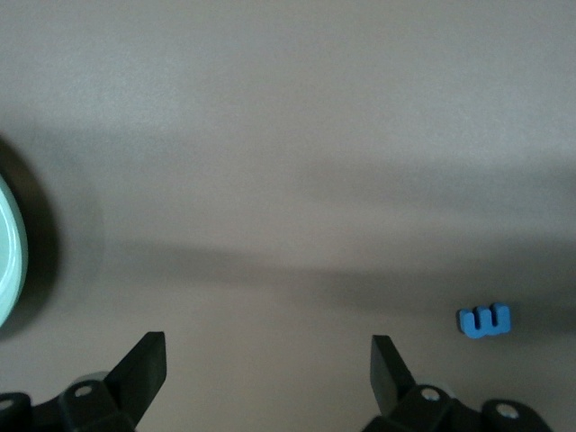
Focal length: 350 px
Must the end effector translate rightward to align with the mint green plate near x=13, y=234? No
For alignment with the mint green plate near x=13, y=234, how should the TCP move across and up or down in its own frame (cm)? The alignment correction needed for the mint green plate near x=13, y=234 in the gripper frame is 18.4 cm left and 4.5 cm up.
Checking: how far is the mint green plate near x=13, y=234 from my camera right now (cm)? The mint green plate near x=13, y=234 sits about 24.1 cm away.
